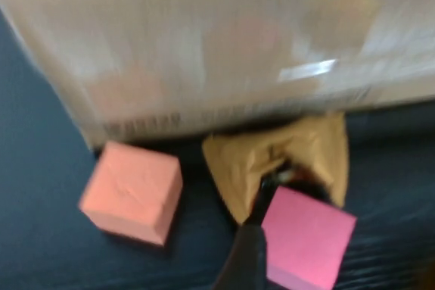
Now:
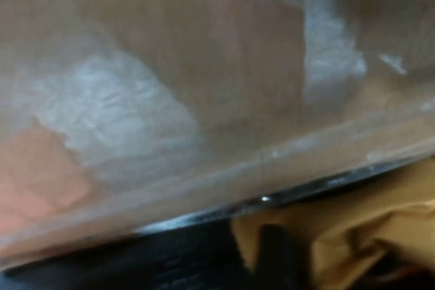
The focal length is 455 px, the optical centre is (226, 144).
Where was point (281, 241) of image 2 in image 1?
on the gripper
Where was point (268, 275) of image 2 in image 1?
on the gripper
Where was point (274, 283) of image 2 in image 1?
on the gripper
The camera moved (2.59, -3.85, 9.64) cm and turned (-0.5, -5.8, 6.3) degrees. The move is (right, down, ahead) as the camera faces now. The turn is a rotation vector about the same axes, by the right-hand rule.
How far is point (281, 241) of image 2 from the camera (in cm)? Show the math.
In image 1: it moves with the camera, so can't triangulate
Estimated depth ≈ 10.1 cm
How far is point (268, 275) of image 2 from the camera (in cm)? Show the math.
In image 1: it moves with the camera, so can't triangulate
Estimated depth ≈ 8.6 cm
